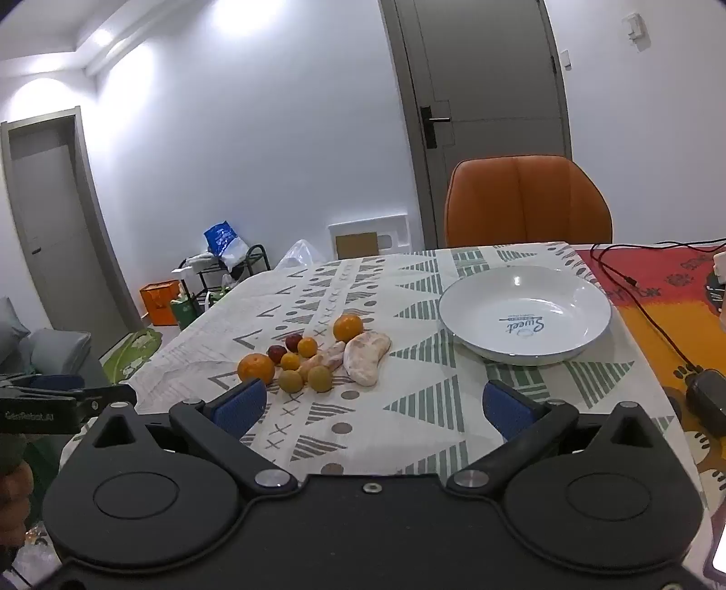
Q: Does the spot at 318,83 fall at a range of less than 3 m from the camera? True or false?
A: true
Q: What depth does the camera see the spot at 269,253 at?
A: around 2.06 m
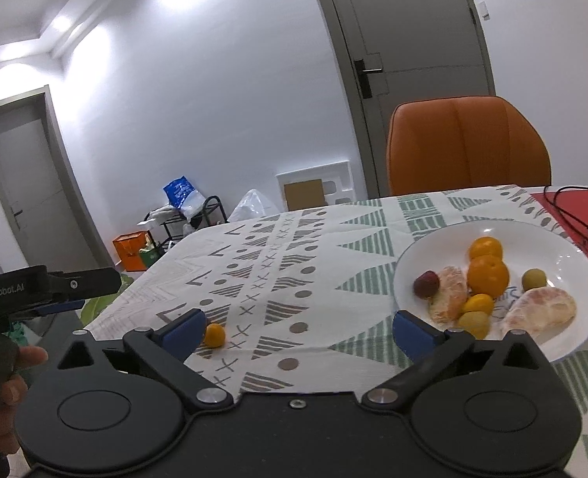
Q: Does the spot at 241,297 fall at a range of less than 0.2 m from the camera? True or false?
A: false
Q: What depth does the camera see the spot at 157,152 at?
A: around 1.92 m
